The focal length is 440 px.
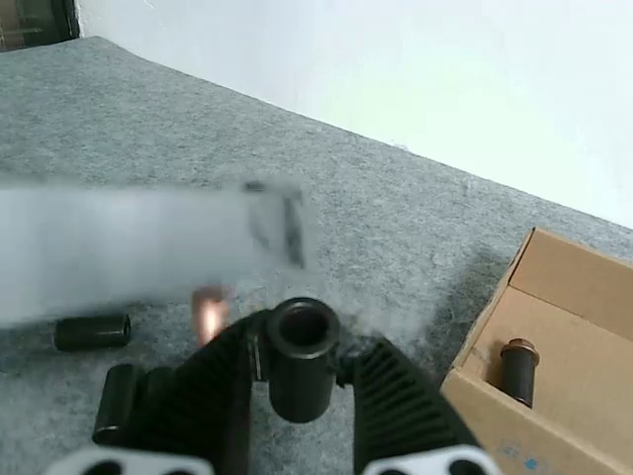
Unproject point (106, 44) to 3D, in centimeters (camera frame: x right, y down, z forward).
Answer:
(-33.0, -28.9, 66.6)

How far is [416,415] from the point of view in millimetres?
88

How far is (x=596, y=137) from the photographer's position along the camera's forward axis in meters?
0.40

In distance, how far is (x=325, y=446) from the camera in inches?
8.42

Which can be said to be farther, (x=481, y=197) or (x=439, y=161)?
(x=439, y=161)

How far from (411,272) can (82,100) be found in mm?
419

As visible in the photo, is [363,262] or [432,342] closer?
[432,342]

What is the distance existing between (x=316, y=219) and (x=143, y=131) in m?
0.22

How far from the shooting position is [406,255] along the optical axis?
0.34 meters

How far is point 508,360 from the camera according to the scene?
251 millimetres

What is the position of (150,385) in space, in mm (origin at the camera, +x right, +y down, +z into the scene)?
(-87, 72, 219)

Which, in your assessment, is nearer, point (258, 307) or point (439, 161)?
point (258, 307)

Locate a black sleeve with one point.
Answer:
(299,341)

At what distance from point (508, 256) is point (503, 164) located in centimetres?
13.1

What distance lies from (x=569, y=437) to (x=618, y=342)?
152mm

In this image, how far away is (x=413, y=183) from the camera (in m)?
0.43

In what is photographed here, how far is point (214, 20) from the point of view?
54.3 centimetres

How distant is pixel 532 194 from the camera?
1.469 ft
